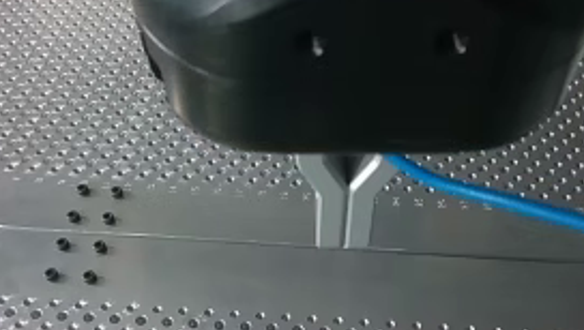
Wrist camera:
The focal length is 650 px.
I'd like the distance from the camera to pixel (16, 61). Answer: Pixel (16, 61) sits 27.6 inches from the camera.
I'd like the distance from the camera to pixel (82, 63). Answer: Pixel (82, 63) sits 27.6 inches from the camera.
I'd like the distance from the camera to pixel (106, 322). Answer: Pixel (106, 322) sits 19.2 inches from the camera.
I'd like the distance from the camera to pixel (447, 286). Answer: Pixel (447, 286) sits 20.3 inches from the camera.
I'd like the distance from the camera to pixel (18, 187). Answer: Pixel (18, 187) sits 22.9 inches from the camera.
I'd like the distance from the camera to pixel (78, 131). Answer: Pixel (78, 131) sits 24.8 inches from the camera.
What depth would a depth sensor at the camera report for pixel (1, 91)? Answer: Pixel (1, 91) sits 26.3 inches from the camera.
